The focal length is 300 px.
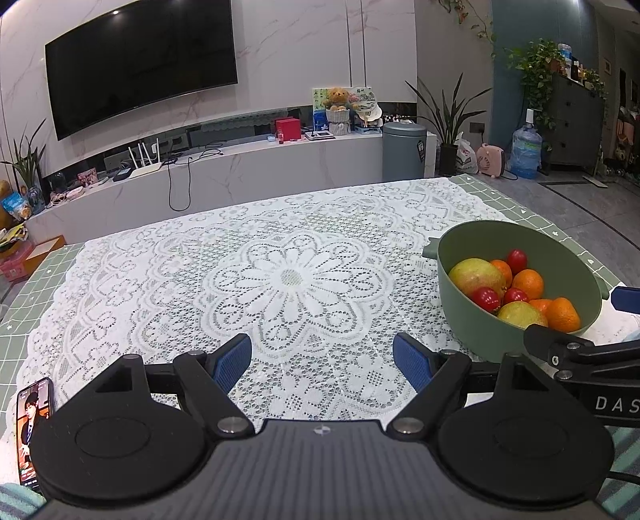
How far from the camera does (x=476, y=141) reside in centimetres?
206.4

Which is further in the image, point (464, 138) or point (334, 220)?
point (464, 138)

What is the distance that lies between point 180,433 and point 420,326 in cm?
29.7

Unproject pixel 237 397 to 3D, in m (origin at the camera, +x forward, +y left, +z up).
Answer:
(0.252, 0.079, -0.122)

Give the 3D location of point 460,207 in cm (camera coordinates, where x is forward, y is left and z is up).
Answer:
(55.3, -28.1, 12.1)

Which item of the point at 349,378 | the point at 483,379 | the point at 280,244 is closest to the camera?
the point at 483,379

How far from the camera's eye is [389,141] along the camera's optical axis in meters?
1.505

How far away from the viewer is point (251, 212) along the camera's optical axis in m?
0.580

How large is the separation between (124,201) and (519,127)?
310.5cm

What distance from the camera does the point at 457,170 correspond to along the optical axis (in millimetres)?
1932

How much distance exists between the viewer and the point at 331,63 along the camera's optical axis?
153.1cm

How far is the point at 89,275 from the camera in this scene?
0.433 metres

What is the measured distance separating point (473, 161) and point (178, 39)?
82.45 inches

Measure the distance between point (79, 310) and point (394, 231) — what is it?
21.07 inches

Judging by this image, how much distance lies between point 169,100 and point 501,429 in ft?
6.317

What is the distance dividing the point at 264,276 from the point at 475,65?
236.8cm

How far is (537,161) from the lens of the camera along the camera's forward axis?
1849 millimetres

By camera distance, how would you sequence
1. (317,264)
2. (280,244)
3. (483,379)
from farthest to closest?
(280,244) → (317,264) → (483,379)

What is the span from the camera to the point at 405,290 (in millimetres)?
361

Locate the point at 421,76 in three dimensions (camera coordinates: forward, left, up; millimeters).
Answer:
(1673, -688, 1313)

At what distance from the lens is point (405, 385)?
0.832ft

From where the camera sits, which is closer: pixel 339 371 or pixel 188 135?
pixel 339 371

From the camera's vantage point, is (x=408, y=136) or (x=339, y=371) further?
(x=408, y=136)
